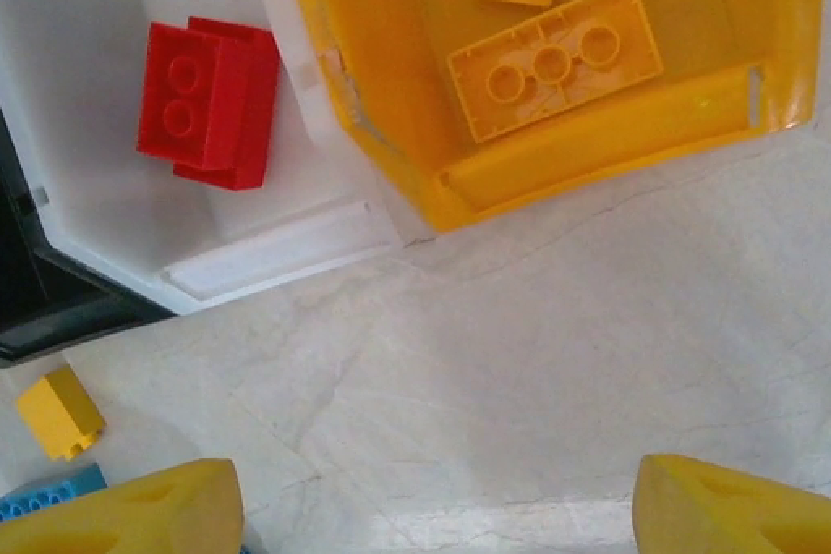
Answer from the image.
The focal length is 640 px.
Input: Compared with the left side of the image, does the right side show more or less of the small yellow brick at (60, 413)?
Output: less
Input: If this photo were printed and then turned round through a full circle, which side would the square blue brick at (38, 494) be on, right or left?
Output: left
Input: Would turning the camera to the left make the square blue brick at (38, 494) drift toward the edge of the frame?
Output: no
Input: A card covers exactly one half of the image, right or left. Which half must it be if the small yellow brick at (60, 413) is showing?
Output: right
